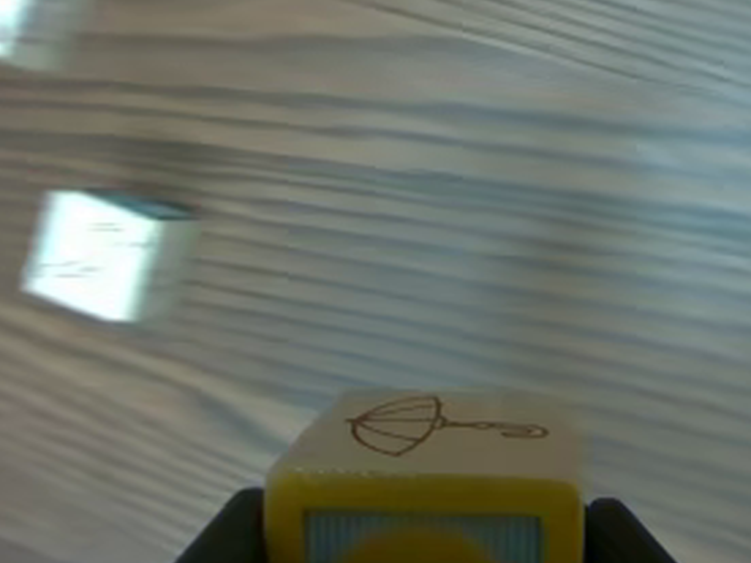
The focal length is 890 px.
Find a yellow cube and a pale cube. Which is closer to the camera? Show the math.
Yellow cube: pixel (423, 499), depth ≈ 8.2 cm
Pale cube: pixel (110, 259), depth ≈ 24.3 cm
Comparison: 8.2 < 24.3
Closer to the camera: yellow cube
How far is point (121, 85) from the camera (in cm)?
27.4
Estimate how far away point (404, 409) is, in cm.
10.2
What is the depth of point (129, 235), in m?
0.242
